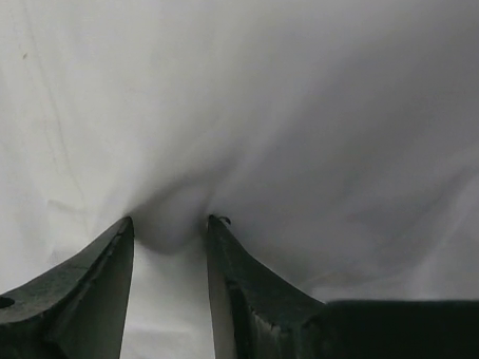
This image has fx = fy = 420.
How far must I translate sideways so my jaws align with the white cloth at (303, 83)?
That's 3.9 centimetres right.
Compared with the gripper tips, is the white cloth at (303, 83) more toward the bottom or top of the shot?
The white cloth at (303, 83) is closer to the top edge than the gripper tips.
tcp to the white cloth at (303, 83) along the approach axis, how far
Still 1.4 centimetres.
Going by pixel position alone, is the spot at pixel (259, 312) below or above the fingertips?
The spot at pixel (259, 312) appears below the fingertips in the photo.
